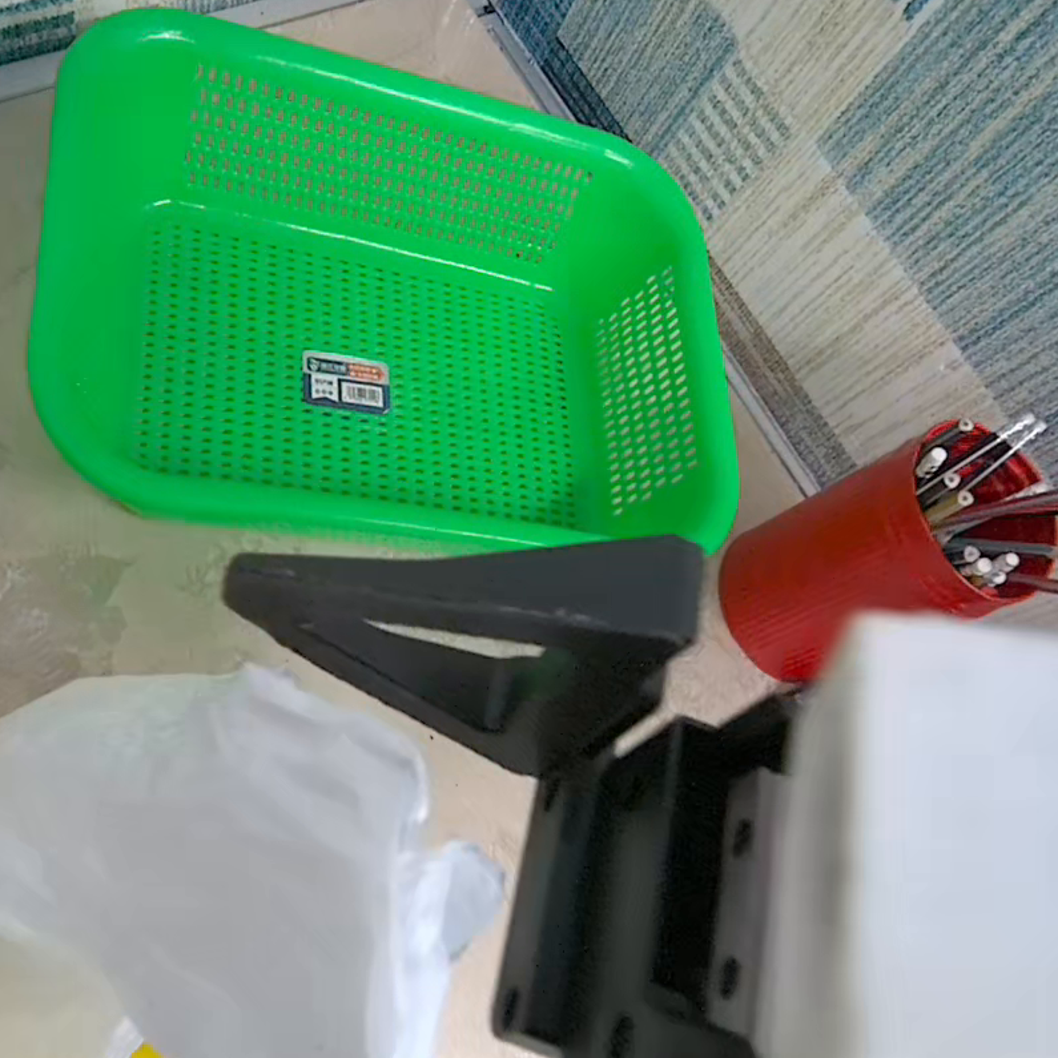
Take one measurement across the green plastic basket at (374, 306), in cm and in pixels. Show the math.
Physical span ~ 37.3 cm
Opposite edges: (42, 251), (714, 323)
Span in pixels = sqrt((714 - 42)**2 + (323 - 251)**2) = 676 px
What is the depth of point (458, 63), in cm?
70.3
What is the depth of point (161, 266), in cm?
52.9
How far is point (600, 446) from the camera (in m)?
0.591
